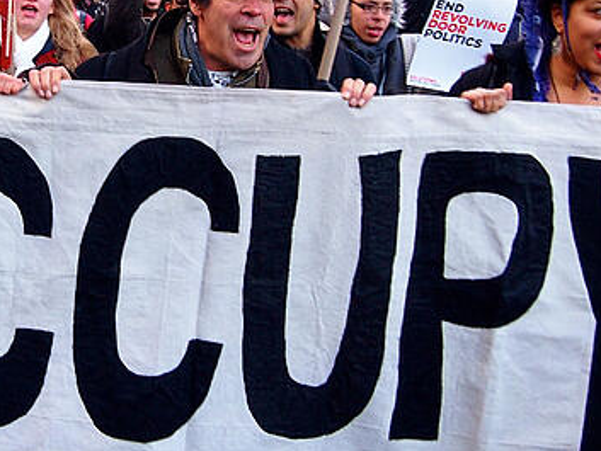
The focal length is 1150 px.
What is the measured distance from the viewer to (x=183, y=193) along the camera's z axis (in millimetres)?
2953

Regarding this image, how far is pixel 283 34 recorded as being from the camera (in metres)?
4.67

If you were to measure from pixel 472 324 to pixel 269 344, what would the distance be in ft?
1.71

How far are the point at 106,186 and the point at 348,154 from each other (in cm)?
63

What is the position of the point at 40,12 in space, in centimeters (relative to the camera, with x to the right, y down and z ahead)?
(-112, -92, 487)

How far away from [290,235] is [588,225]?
2.52ft

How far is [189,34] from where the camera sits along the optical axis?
3.31m

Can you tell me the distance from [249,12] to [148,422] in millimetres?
1152

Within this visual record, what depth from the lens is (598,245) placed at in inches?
120

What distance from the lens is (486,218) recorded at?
3.02m

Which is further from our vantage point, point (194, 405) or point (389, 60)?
point (389, 60)

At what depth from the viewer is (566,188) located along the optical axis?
3.04 m

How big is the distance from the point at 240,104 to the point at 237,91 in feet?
0.12

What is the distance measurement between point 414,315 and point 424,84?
295 cm

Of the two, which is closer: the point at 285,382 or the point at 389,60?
the point at 285,382

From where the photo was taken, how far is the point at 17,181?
9.55 feet

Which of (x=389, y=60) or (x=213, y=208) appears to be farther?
(x=389, y=60)

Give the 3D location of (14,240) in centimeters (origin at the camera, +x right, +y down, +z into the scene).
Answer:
(-73, 4, 291)

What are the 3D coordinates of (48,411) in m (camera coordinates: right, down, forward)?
(-0.64, 0.47, 2.90)

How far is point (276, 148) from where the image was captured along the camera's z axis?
2.96 meters

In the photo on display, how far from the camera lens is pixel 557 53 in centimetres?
337
